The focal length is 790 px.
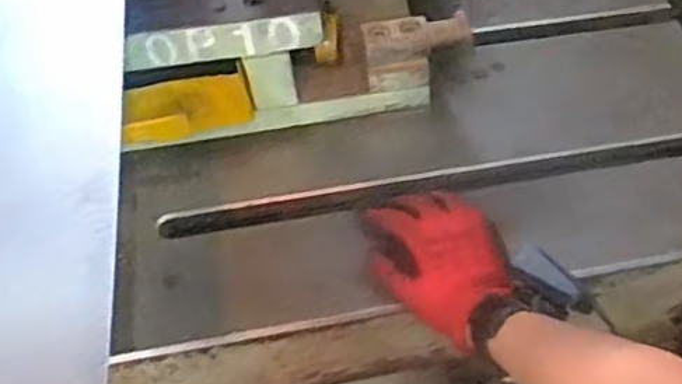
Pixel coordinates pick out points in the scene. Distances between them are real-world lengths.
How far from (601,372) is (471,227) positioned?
8.83 inches

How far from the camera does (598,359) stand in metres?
0.455

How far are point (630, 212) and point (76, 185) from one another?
0.483 metres

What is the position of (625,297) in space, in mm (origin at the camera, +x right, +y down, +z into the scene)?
(283, 106, 757)

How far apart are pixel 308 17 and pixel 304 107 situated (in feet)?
0.342

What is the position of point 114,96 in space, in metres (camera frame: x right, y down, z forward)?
(-0.148, -0.064, 0.559)

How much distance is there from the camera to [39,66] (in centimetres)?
58.3

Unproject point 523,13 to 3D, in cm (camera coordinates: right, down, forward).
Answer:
(20.5, -20.1, 86.9)

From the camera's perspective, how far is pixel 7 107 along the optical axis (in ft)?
1.847

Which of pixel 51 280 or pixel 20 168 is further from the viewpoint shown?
pixel 20 168

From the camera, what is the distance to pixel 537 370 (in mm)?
507

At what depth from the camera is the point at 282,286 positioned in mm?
678

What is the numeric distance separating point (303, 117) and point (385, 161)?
0.093 m

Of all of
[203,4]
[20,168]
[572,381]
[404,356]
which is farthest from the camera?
[404,356]

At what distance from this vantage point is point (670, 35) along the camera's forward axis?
81.5 centimetres

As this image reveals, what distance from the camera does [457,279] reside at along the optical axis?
628 mm

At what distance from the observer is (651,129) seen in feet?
2.611

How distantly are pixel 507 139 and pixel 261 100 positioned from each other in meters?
0.248

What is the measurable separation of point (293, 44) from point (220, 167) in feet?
0.471

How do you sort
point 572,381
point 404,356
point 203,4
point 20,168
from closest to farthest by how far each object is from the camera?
point 572,381 → point 20,168 → point 203,4 → point 404,356

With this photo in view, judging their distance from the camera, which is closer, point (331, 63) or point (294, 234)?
point (294, 234)

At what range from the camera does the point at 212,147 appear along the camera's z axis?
0.762 m

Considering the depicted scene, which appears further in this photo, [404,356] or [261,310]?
[404,356]
